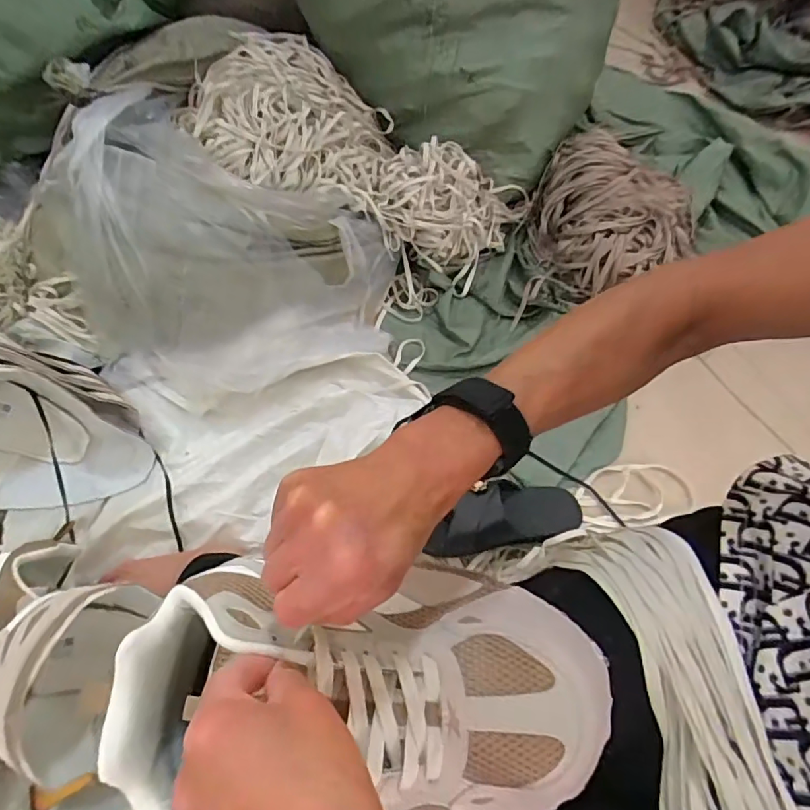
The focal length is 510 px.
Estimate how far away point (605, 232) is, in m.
0.783
